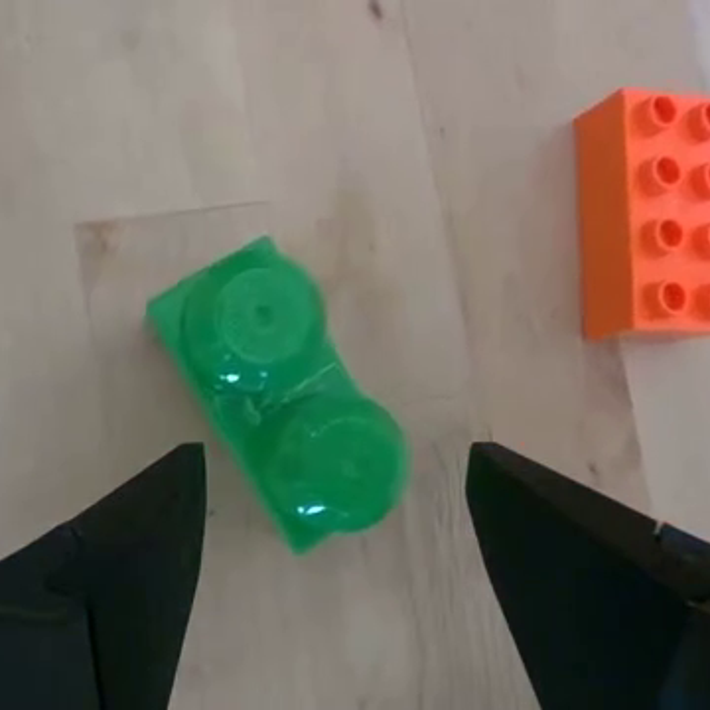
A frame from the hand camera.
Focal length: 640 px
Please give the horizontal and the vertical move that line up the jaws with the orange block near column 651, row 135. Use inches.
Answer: right by 3.3 / up by 2.1
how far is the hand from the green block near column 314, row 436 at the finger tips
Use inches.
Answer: 0.5
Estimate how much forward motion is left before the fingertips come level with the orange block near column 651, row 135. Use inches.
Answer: 2.9
